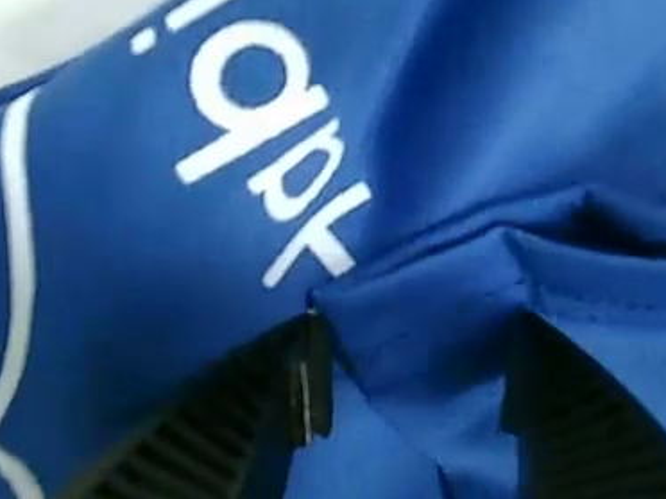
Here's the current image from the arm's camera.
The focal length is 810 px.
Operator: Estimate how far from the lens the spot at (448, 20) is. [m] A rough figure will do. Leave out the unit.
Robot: 0.11
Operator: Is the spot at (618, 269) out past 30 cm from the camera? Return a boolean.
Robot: False
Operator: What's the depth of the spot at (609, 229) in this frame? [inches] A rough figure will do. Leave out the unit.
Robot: 5
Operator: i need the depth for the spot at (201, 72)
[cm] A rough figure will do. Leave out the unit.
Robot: 11
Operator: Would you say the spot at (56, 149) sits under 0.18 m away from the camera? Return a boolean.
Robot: True
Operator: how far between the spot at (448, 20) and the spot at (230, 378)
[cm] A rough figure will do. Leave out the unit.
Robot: 6
